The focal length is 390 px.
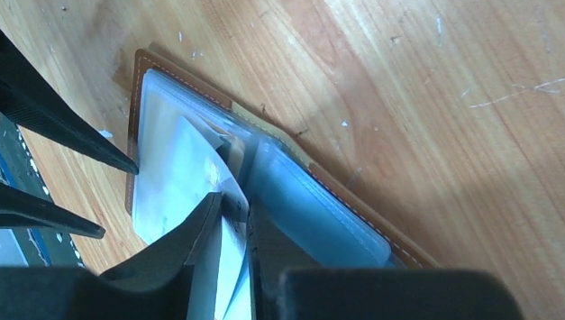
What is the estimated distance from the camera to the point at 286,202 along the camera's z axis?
0.478 ft

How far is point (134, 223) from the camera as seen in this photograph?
8.53 inches

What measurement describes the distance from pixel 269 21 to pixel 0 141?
1.037 ft

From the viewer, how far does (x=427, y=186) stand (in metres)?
0.12

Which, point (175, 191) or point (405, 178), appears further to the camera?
point (175, 191)

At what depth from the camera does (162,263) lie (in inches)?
3.10

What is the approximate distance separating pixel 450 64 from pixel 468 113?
14mm

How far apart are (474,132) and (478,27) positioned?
2.8 cm

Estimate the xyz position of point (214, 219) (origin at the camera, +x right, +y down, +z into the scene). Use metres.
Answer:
(-0.022, 0.019, 0.125)

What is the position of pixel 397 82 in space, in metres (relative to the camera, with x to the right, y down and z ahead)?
(0.034, -0.023, 0.117)

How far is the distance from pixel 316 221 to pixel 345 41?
0.06 metres

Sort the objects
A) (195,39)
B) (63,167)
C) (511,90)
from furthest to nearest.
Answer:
(63,167) → (195,39) → (511,90)

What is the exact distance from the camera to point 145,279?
67 millimetres

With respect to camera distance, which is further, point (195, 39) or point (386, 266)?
point (195, 39)

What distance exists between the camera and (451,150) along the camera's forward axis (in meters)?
0.12

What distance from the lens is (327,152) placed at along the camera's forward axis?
5.43 inches

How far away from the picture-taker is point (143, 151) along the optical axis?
0.623 feet

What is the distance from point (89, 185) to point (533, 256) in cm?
24.1

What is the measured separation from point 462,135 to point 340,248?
0.177 feet

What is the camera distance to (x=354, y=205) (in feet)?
0.44

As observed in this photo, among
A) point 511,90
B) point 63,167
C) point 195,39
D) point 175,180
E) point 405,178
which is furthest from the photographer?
point 63,167

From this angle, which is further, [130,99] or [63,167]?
[63,167]

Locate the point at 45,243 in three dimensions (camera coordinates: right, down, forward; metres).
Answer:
(-0.213, 0.076, 0.332)
